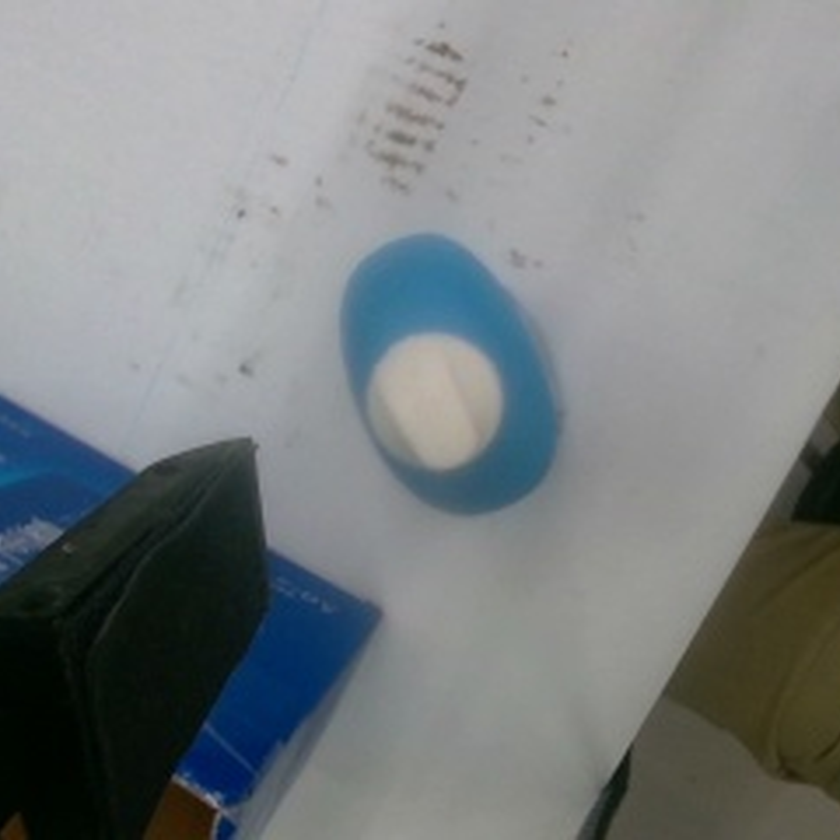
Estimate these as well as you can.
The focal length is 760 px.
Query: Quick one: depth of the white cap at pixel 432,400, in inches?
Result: 6.9
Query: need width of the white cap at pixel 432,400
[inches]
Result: 1.2
